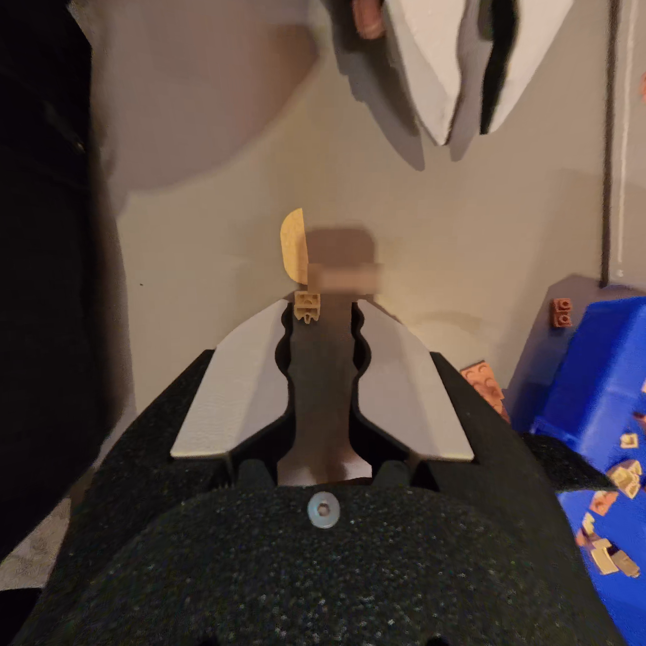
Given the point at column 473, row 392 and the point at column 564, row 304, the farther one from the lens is the point at column 564, row 304.
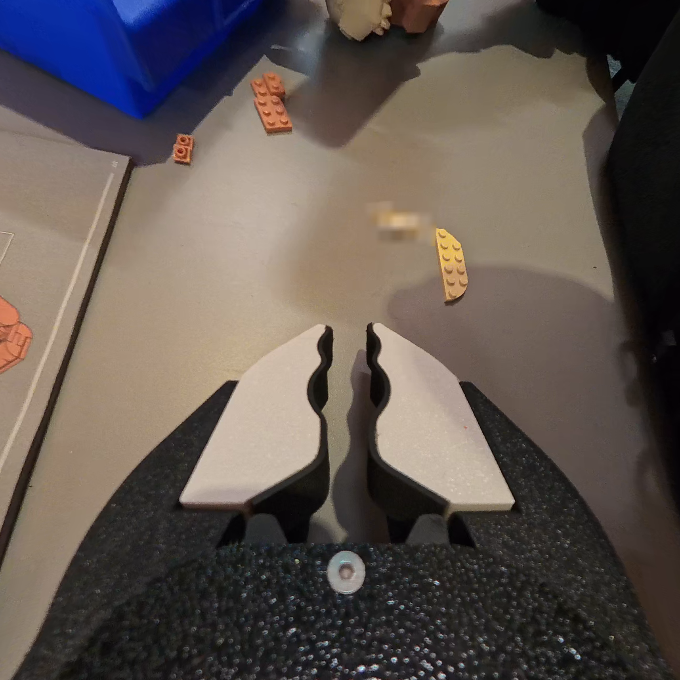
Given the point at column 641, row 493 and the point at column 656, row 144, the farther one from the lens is the point at column 656, row 144.
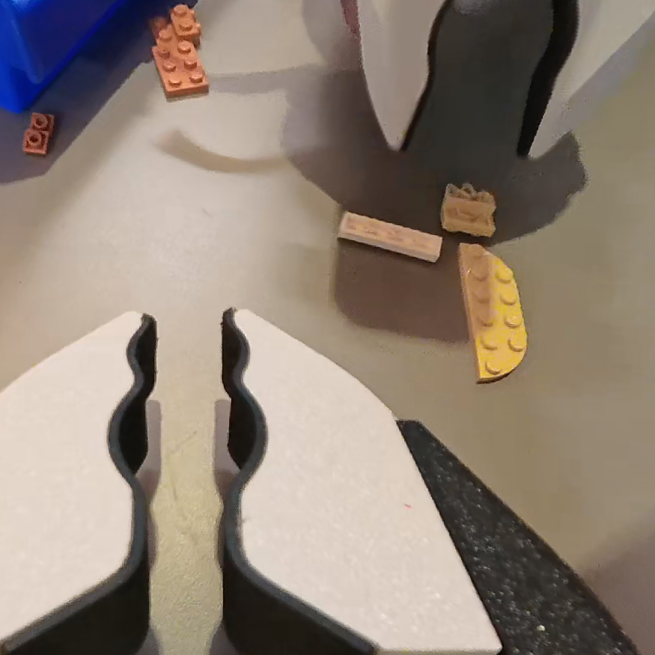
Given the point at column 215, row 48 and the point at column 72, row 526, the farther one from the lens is the point at column 215, row 48.
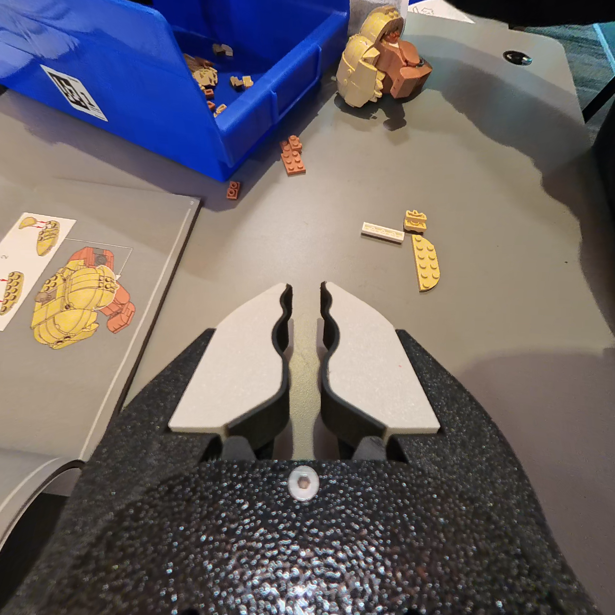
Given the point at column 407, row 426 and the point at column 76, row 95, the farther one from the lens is the point at column 76, row 95.
